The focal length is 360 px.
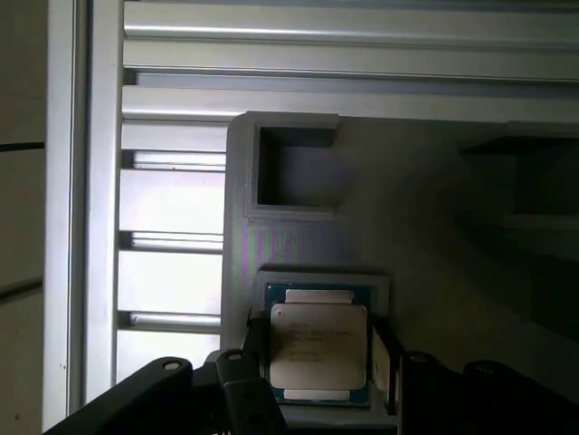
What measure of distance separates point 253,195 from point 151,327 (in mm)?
96

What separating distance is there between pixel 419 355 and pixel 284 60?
0.14 m

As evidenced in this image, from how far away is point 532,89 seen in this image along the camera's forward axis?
0.17m

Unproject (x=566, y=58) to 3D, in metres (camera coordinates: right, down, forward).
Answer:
(0.131, -0.077, 0.168)

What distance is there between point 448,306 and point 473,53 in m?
0.12

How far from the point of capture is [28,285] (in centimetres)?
101.0

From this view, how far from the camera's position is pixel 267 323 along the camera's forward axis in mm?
156

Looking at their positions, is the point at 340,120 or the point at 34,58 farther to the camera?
the point at 34,58

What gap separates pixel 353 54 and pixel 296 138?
5.7cm

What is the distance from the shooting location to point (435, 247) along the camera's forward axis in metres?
0.17

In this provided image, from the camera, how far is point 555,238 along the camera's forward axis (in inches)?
6.48

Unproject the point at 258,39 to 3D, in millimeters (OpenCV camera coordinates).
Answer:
(-15, -88, 171)

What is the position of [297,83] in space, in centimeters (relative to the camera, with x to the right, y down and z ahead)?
(0.3, -6.6, 17.2)

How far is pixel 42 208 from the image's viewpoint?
1.01 metres

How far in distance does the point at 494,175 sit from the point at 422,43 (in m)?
0.07

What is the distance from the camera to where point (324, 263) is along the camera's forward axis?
0.545 feet

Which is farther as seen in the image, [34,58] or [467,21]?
[34,58]

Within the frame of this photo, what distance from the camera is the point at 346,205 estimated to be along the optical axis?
6.52 inches

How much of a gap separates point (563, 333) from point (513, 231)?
1.87 inches

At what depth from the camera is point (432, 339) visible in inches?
6.59

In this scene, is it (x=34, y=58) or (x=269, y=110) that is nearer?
(x=269, y=110)
